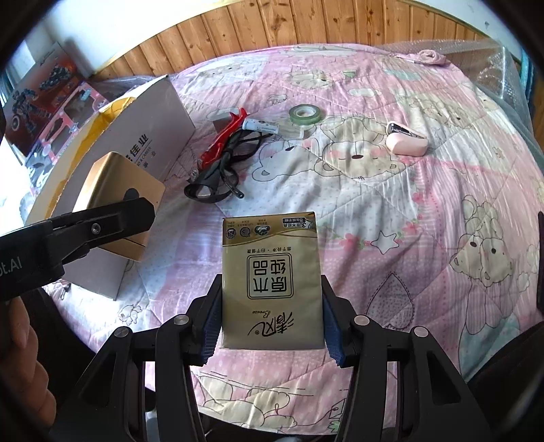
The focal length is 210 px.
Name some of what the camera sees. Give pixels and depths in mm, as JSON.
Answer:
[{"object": "single dark recessed screw", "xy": [96, 227], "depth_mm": 71}, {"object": "tissue pack", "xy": [272, 282], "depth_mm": 99}]

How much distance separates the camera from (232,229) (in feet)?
0.373

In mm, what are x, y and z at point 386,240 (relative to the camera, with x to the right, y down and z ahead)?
(108, 15, 173)

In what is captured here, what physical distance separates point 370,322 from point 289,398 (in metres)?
0.114

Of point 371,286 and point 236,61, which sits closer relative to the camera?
point 371,286

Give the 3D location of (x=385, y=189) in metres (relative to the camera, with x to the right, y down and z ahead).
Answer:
(0.124, -0.038, 0.197)

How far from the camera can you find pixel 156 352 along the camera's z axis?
0.055m

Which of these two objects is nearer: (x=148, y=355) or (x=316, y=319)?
(x=148, y=355)

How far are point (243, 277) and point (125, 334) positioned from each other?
0.209ft

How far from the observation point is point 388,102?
0.274m

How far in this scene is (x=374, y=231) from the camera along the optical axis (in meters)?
0.179

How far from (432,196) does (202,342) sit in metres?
0.249

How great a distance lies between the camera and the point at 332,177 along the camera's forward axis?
0.719 ft

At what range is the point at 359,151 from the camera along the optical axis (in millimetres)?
230

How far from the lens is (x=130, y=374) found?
45 mm

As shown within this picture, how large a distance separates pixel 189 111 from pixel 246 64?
10.15 inches

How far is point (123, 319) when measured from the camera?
7.13 inches

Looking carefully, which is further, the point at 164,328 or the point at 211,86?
the point at 211,86
